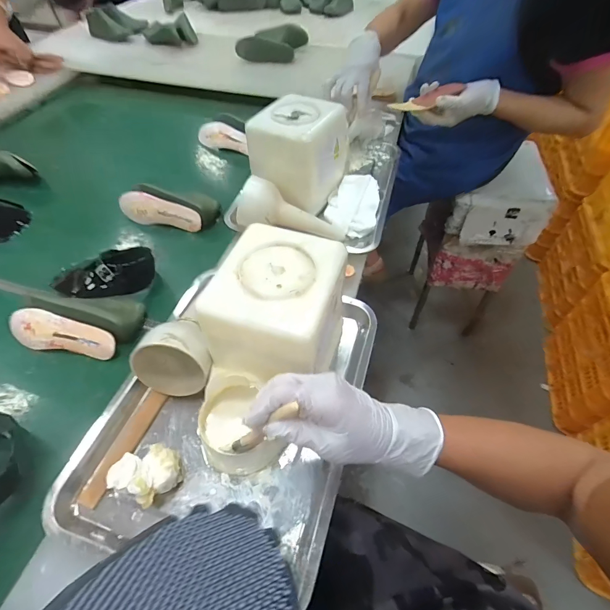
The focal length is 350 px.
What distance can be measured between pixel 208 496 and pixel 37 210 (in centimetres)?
74.8

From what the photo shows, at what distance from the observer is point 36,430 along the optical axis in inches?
18.86

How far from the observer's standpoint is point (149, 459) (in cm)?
38.1

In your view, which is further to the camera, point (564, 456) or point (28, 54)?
point (28, 54)

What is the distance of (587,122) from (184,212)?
2.760ft

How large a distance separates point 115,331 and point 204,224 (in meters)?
0.297

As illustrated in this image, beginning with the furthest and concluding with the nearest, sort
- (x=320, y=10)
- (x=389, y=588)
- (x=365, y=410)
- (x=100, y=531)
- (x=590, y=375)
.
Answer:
(x=320, y=10) → (x=590, y=375) → (x=389, y=588) → (x=100, y=531) → (x=365, y=410)

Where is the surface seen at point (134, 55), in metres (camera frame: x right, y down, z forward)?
(-0.608, -0.887, 1.248)

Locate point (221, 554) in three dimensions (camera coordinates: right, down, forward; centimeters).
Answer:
(-5.2, 15.6, 21.9)

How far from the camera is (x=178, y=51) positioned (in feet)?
4.150

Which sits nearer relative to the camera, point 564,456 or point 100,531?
point 564,456

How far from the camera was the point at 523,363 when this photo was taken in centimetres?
122.0

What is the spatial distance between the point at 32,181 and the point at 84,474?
2.458 ft

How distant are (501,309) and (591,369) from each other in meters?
0.296

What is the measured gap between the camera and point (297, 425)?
0.281 metres

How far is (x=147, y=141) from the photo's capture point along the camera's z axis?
40.69 inches

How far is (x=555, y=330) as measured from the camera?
4.126ft

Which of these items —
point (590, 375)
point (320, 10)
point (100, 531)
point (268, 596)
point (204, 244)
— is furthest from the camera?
point (320, 10)

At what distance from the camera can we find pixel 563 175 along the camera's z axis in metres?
1.561

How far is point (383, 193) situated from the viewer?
71.8cm

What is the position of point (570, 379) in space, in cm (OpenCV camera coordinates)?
(84.0, 23.5, 110.7)

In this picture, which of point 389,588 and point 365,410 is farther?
point 389,588

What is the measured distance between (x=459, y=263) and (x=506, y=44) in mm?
580
